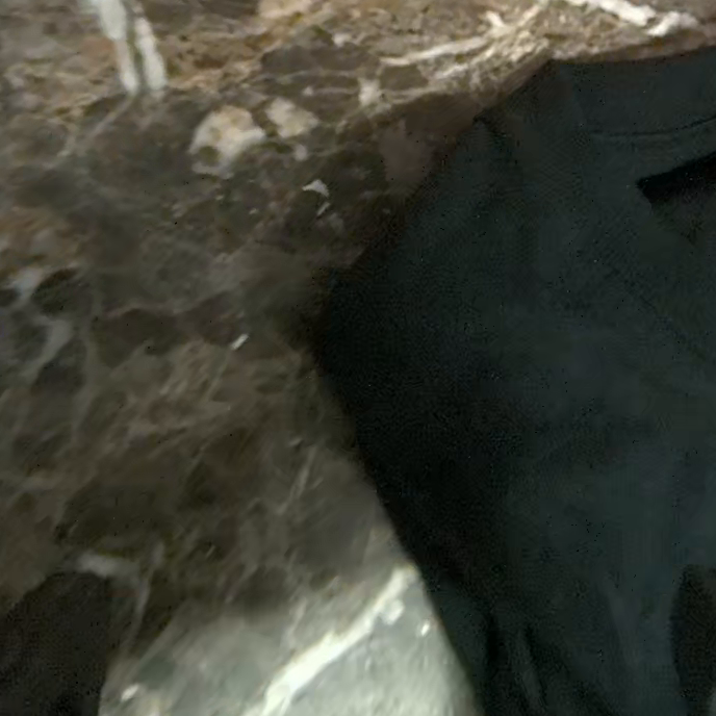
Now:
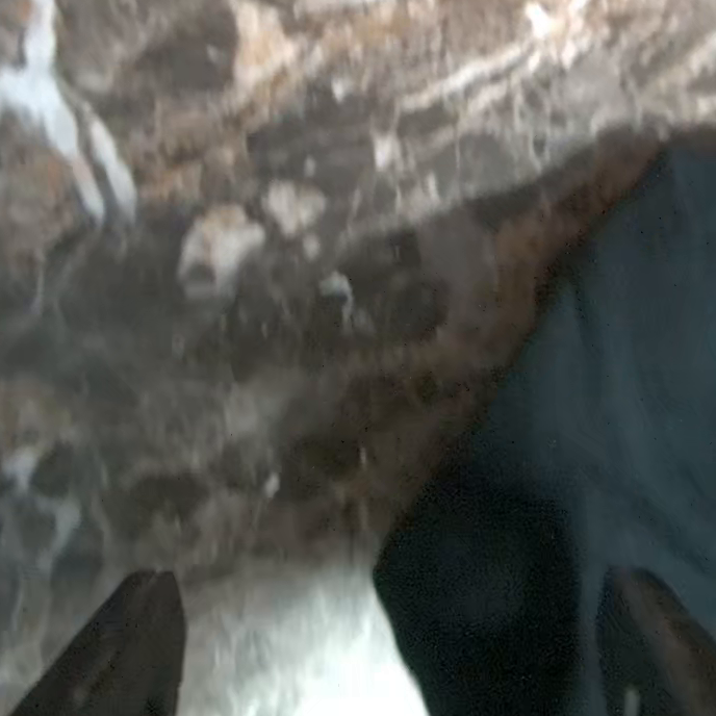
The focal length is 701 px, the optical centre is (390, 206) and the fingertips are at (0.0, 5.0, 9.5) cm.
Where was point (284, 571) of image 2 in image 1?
[238, 418]
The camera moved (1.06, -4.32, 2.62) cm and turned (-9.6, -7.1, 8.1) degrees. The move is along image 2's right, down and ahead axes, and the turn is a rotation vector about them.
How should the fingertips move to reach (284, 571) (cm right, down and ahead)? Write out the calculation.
Match in image 1: (238, 418)
Lens distortion: small
Corrected for the turn = (238, 418) rotated by (9.6, 7.1, -8.1) degrees = (352, 305)
Disparity in y = 305 - 571 = -266 px
Pixels from centre = 305 - 206 = 99 px
Depth = (focal length * move down - pixels from centre * move ahead) / disparity = (701 * (-4.32) - 99 * 2.62) / (-266) = (-3028.32 - 259.38) / (-266) = -3287.7 / (-266) = 12.4 cm
Right of the camera: about -1.9 cm
Down from the camera: about 6.1 cm
Offset = (right, down, depth) - fingertips = (-1.9, 6.1, 12.4) - (0.0, 5.0, 9.5) = (-1.9, 1.1, 2.9) cm
Between the fingers? no
